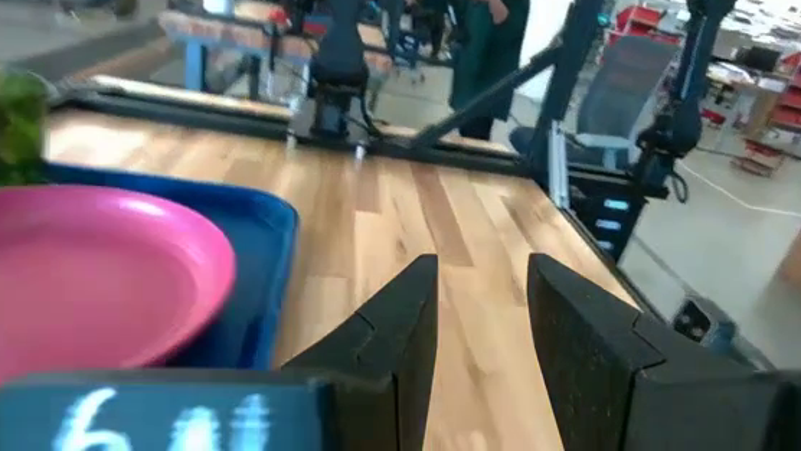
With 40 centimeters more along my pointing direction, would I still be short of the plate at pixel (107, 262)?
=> No
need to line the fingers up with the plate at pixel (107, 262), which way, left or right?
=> Left
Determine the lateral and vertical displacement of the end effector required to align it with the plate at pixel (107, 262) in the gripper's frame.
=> Left by 28.3 centimeters; down by 12.2 centimeters
